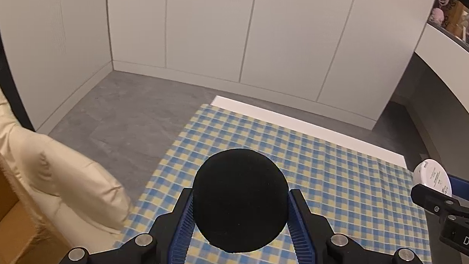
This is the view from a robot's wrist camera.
Suppose you skip the black round sponge-like puff except when it is nearer the camera than the white compact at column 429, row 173. Do you skip the black round sponge-like puff?
=> no
If the photo were rotated 180 degrees, would the black round sponge-like puff be to the left or right of the white compact?
=> right
Suppose the white compact gets packed so it sits right over the black round sponge-like puff. In the photo, does the white compact move left or right?
=> left
If you moved straight from the lens to each object at the same pace, which trip, to the black round sponge-like puff or the white compact, would be slower?
=> the white compact
